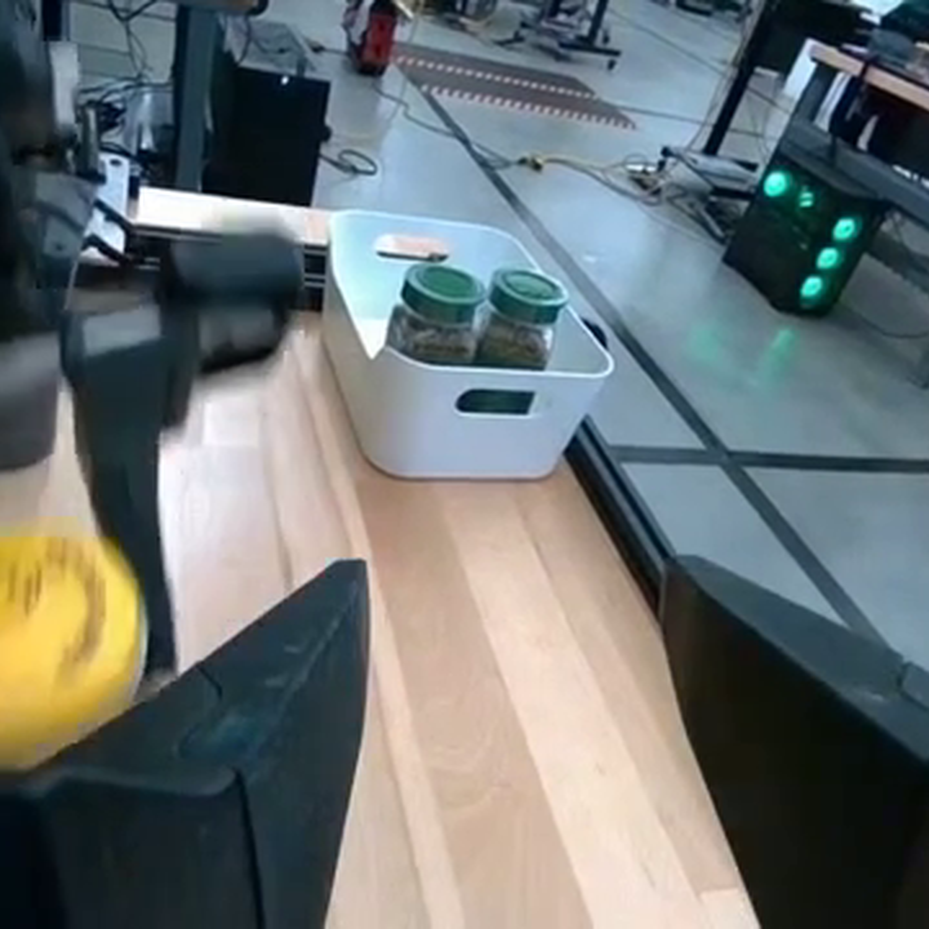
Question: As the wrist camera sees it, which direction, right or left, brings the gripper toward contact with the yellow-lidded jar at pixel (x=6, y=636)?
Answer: left

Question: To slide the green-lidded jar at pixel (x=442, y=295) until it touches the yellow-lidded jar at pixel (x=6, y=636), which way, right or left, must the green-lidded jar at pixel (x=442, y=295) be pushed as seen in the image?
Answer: left

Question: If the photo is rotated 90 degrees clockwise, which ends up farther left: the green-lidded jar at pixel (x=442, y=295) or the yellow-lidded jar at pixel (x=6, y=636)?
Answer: the yellow-lidded jar

